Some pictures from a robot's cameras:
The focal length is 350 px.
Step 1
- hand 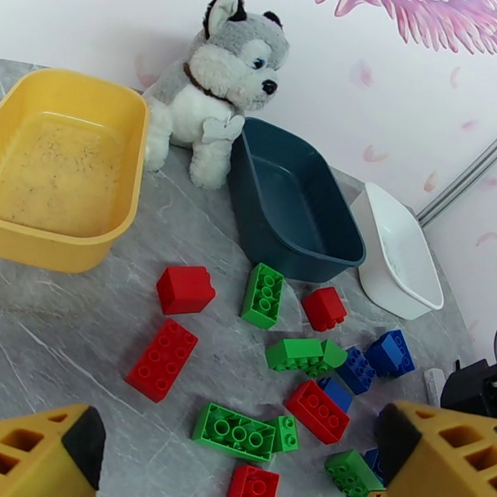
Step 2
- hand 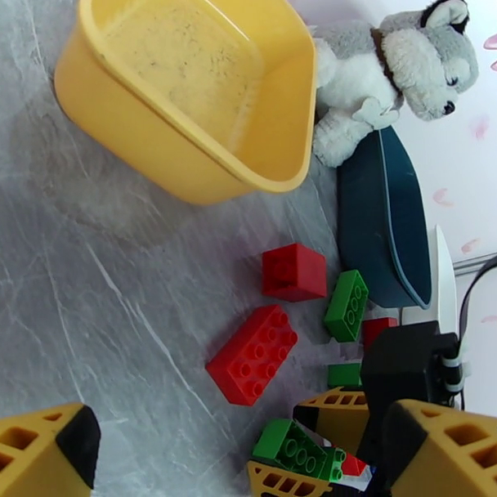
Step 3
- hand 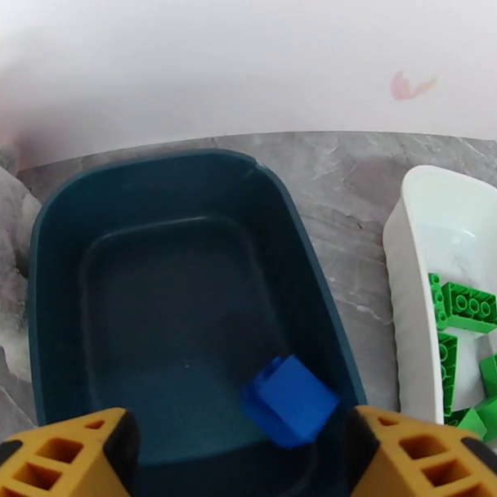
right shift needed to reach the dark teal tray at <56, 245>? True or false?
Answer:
False.
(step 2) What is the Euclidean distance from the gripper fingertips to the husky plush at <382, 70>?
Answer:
31.1 cm.
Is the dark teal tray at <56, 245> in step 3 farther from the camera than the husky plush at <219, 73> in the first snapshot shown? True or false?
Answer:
False.
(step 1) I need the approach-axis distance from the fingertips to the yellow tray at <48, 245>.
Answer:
13.9 cm.
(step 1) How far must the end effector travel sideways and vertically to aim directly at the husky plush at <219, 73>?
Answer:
Left 2.4 cm, up 10.3 cm.
